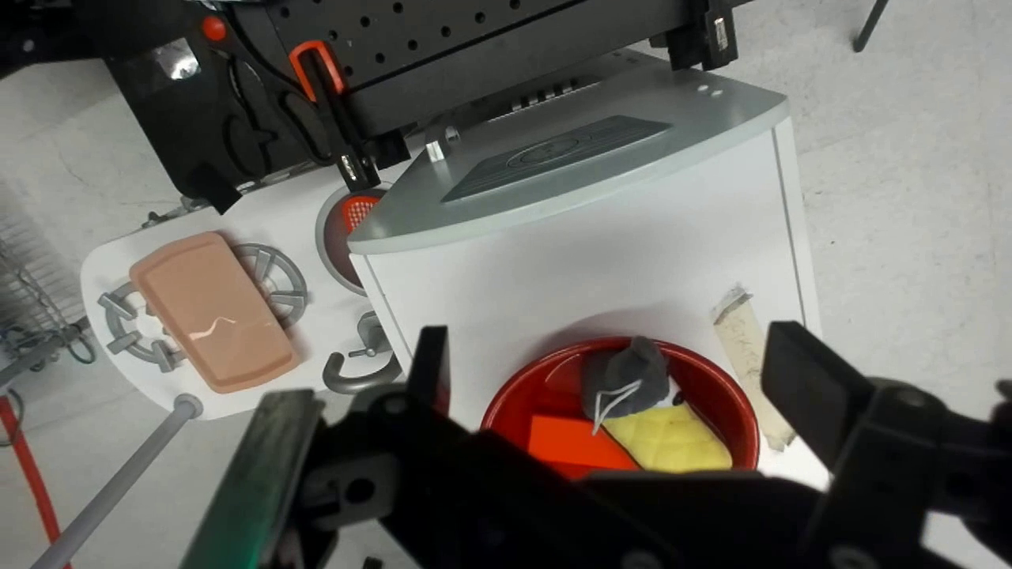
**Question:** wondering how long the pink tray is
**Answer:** about 8.9 inches

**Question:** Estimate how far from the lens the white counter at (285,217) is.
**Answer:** about 29.8 inches

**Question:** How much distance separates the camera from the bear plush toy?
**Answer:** about 11.3 inches

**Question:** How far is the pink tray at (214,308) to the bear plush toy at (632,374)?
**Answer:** about 26.6 inches

